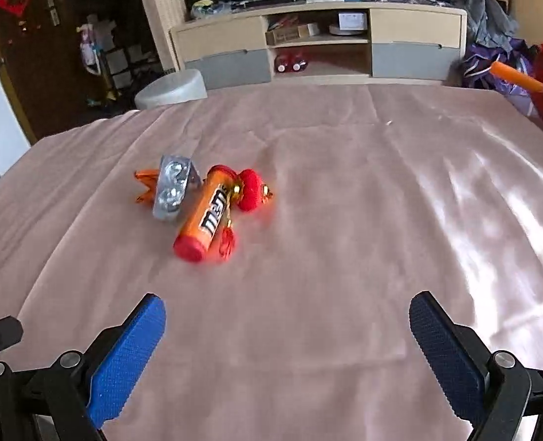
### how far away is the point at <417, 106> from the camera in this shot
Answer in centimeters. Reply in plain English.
Estimated at 37.9 cm.

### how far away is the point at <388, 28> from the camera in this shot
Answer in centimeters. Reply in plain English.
Estimated at 112.2 cm.

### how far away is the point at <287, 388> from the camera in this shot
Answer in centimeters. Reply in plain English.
Estimated at 16.0 cm.

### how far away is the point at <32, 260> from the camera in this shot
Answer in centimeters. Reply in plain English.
Estimated at 27.8 cm.

